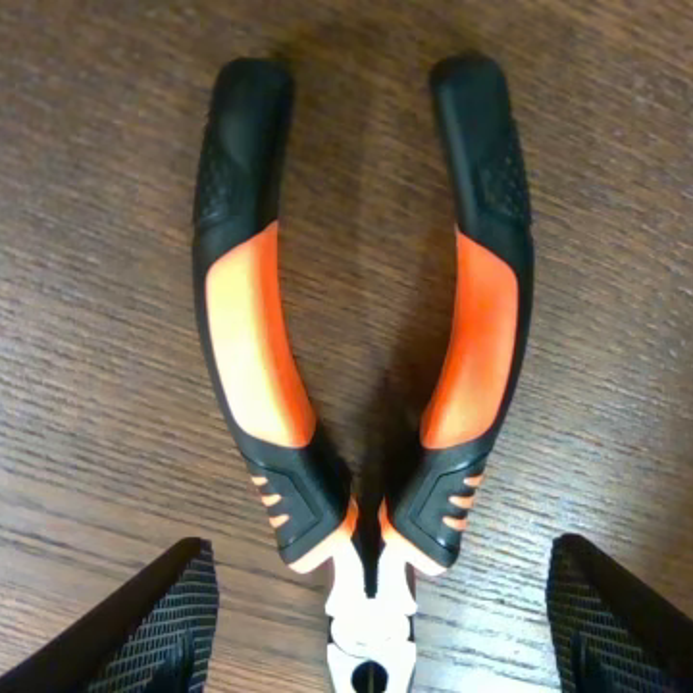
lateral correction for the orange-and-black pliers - left 1.4cm
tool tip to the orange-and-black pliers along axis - 1.7cm
